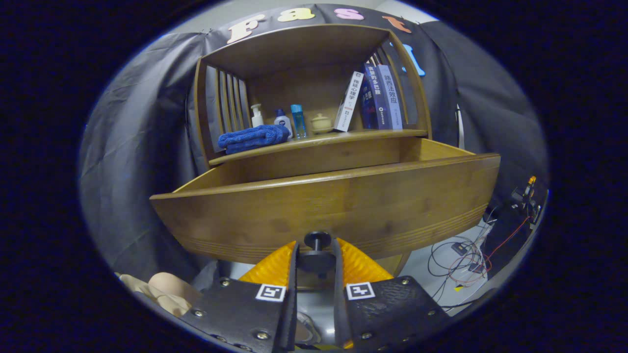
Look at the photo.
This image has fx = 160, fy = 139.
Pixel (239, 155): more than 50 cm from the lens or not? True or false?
false
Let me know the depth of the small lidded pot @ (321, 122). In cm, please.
52.2
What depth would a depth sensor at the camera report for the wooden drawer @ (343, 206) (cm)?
14.2
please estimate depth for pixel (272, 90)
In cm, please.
56.8
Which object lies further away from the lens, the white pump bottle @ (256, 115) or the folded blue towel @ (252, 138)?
white pump bottle
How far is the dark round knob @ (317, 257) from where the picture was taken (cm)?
11.5
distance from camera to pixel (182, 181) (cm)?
61.6
